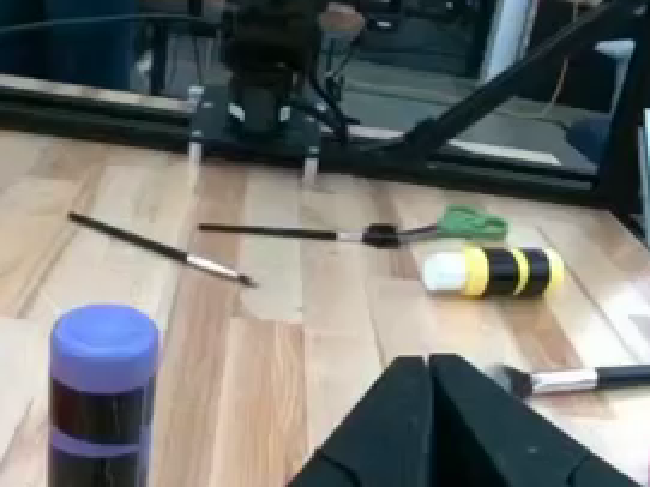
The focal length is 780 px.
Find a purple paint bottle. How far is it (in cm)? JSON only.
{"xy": [106, 339], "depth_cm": 24.3}
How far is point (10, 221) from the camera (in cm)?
53.4
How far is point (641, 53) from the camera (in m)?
0.732
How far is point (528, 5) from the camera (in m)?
4.869
